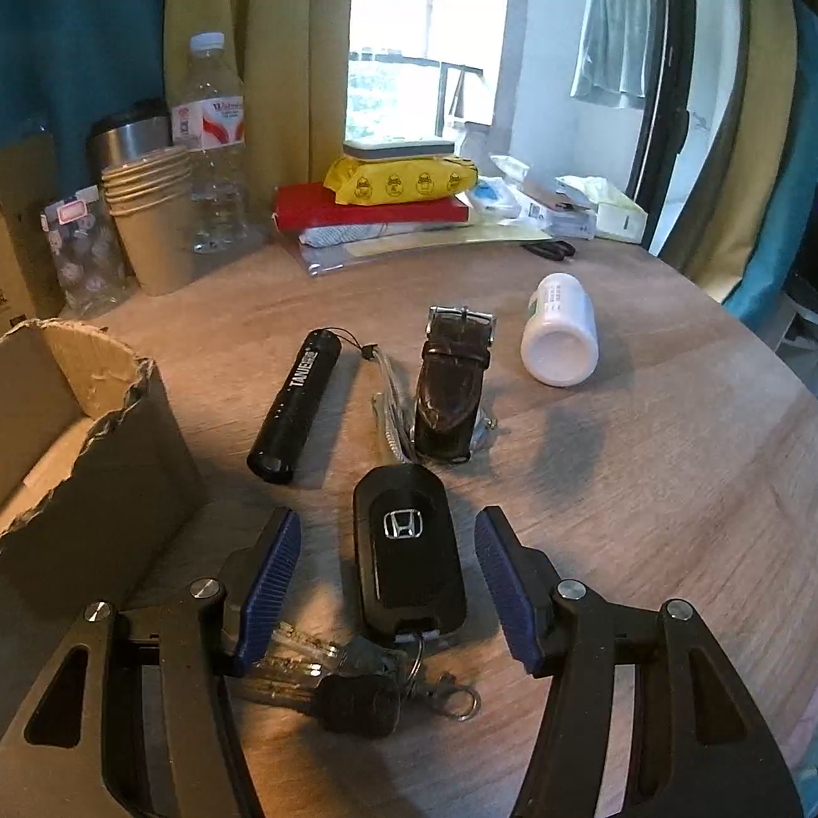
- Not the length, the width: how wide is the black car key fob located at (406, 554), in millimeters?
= 35
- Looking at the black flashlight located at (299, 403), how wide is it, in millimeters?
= 20
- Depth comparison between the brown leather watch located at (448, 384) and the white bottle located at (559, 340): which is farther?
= white bottle
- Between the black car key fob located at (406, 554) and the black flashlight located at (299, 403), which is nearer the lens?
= black car key fob
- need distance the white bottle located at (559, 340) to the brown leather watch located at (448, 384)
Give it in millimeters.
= 96
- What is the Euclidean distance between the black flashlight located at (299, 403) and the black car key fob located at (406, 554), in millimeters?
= 82
